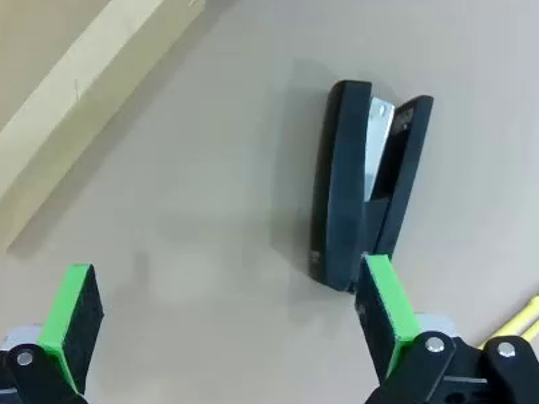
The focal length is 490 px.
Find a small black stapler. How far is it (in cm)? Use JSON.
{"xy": [368, 182], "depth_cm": 25.5}
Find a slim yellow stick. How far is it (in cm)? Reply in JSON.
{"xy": [535, 309], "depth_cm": 27.8}
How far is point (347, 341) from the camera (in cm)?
26.3
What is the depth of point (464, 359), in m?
0.089
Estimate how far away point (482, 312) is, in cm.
27.8
